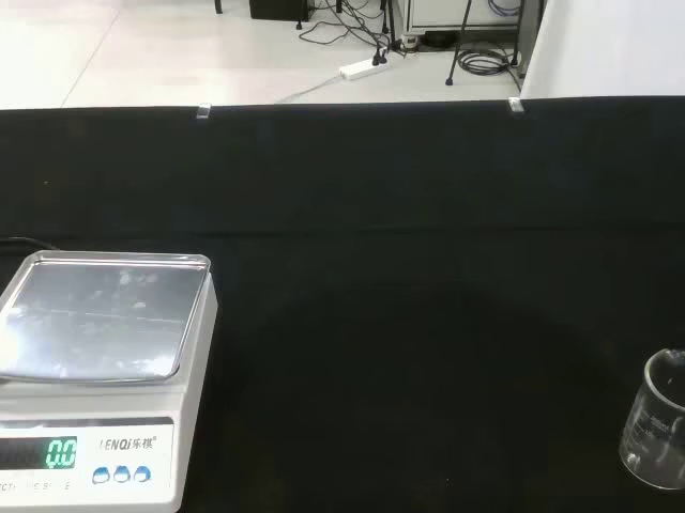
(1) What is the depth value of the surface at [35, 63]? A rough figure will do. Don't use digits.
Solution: two hundred eighty-eight centimetres
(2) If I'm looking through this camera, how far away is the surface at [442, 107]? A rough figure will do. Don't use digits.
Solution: one hundred six centimetres
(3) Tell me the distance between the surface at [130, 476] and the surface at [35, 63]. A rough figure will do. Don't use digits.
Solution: two hundred eighty-four centimetres
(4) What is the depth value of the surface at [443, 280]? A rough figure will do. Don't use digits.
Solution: seventy-four centimetres
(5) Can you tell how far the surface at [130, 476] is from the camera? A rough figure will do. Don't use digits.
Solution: fifty-two centimetres
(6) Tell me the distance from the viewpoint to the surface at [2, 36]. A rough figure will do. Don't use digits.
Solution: three hundred eleven centimetres
